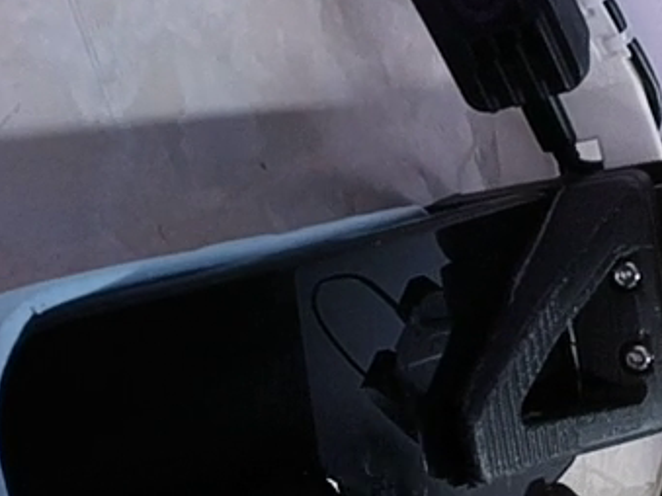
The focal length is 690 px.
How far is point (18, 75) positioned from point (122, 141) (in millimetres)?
25

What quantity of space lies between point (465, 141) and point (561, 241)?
13.2 centimetres

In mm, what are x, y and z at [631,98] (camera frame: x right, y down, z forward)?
(83, -39, 173)

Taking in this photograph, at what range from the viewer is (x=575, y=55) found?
0.16 meters

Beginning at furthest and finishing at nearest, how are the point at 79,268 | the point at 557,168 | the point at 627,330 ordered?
1. the point at 557,168
2. the point at 627,330
3. the point at 79,268

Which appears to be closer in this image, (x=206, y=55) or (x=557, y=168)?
(x=206, y=55)

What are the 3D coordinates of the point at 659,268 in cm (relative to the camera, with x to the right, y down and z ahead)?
(7.9, 0.6, 15.4)

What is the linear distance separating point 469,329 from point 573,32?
0.08 metres

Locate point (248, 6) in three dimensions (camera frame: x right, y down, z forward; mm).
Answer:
(-20, -61, 166)

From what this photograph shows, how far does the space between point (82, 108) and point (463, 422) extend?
8.8cm

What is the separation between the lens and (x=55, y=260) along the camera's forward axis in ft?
0.37

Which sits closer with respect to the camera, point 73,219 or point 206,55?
point 73,219

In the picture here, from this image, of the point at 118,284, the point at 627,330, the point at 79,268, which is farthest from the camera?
the point at 627,330

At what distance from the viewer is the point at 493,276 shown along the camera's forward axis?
13.4 centimetres

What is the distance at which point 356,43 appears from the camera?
8.17 inches

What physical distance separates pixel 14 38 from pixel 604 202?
126mm

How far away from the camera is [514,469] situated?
0.12 m

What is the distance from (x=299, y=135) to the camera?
176 mm

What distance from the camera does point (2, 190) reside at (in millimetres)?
105

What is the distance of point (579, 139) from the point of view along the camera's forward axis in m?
0.18

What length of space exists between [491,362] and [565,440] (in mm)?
29

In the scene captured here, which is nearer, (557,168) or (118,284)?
(118,284)

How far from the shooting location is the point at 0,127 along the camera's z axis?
0.11 meters
